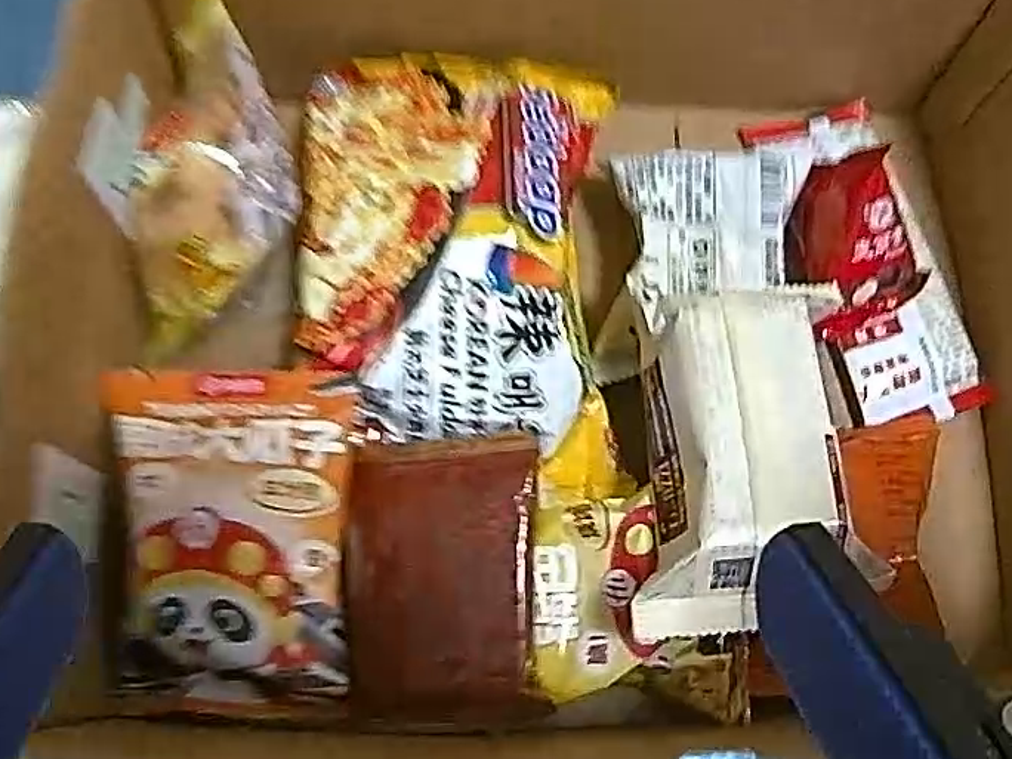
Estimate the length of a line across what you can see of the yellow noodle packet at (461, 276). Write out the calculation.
Physical size ~ 8.9 cm
Endpoints: (300, 282), (575, 273)
Size in the image = sqrt((575 - 300)**2 + (282 - 273)**2) = 275 px
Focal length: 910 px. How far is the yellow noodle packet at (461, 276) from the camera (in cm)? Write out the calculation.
Distance = focal length * physical size / size in the image = 910 * 8.9 / 275 = 29.5 cm
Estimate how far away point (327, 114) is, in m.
0.322
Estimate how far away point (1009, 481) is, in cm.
27.1
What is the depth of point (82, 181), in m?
0.263
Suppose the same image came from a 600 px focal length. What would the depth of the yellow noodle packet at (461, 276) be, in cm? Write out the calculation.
Distance = focal length * physical size / size in the image = 600 * 8.9 / 275 = 19.4 cm
